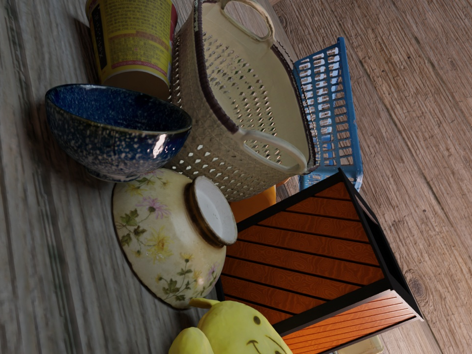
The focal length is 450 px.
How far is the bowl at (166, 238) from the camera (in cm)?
42.9
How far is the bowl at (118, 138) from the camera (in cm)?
37.4
